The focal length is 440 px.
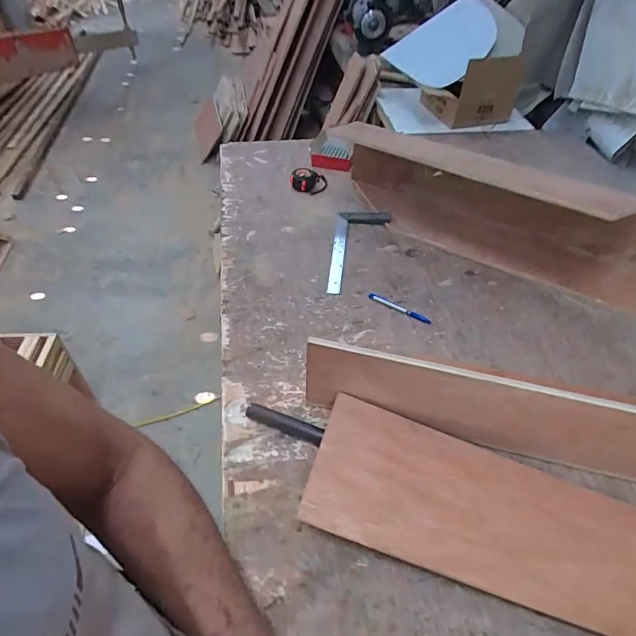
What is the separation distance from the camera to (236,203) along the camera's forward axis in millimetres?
1106

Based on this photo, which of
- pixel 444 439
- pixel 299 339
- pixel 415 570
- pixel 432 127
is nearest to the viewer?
pixel 415 570

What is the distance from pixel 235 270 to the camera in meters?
0.993

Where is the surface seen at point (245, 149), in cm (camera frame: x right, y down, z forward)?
(-21.0, -48.9, 127.6)

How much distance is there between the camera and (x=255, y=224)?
1.092 meters

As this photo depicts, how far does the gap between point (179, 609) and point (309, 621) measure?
27.7 cm

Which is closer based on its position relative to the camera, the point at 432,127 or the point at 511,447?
the point at 511,447

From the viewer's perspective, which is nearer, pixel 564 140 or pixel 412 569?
pixel 412 569

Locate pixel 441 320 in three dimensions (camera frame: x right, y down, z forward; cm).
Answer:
(25.0, 0.6, 89.1)

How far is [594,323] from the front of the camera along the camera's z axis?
91.4cm

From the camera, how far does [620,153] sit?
4.368 feet

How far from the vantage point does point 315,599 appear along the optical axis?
57.2 cm

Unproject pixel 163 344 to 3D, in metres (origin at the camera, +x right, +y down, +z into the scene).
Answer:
(-0.609, 0.103, 1.734)

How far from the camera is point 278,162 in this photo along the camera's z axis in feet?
4.433

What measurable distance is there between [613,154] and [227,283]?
1.247 metres

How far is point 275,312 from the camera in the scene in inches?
35.63

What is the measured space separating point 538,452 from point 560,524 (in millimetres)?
108

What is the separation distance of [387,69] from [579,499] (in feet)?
5.116

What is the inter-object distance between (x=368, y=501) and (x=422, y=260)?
1.990ft

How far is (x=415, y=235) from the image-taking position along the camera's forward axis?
3.547ft

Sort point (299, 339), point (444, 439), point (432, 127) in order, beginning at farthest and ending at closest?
point (432, 127), point (299, 339), point (444, 439)

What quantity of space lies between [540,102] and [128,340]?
183.9 centimetres
